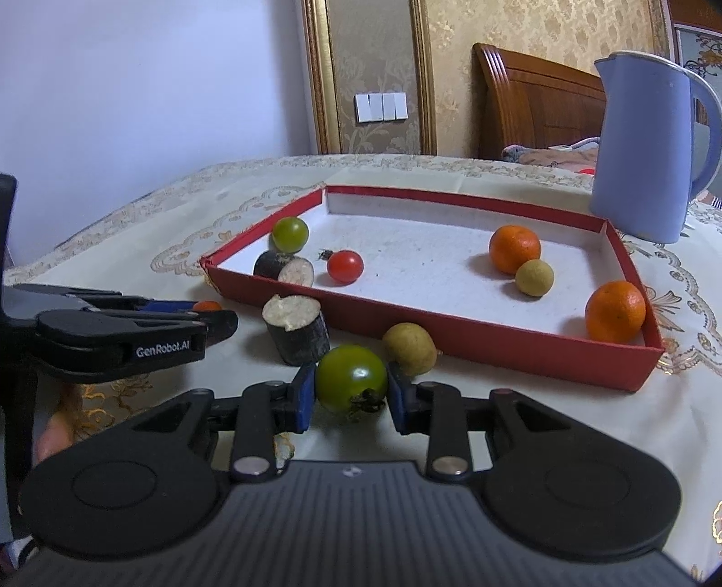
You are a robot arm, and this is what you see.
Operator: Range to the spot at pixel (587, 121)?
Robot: About 47.0 inches.
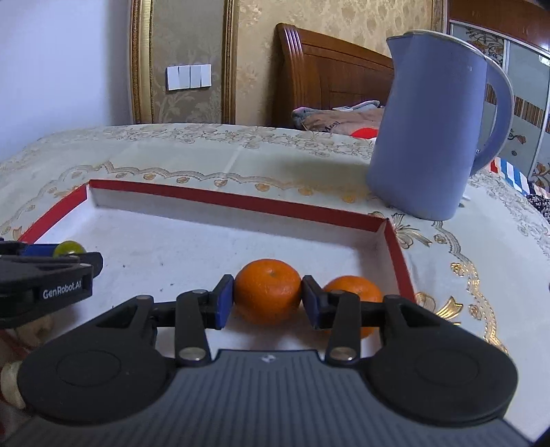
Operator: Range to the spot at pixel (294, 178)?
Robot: About 13.3 inches.
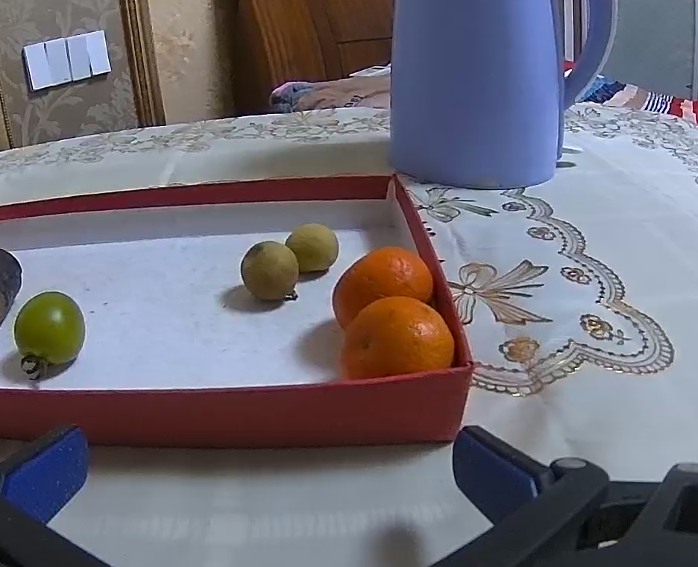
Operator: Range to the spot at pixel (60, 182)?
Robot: About 19.0 inches.
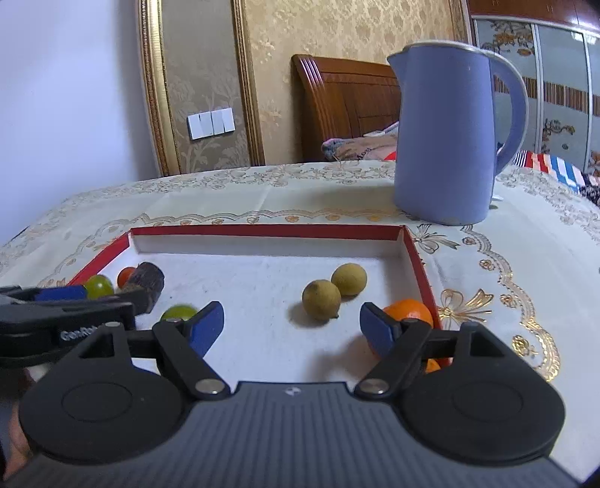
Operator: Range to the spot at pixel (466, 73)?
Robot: About 9.3 inches.
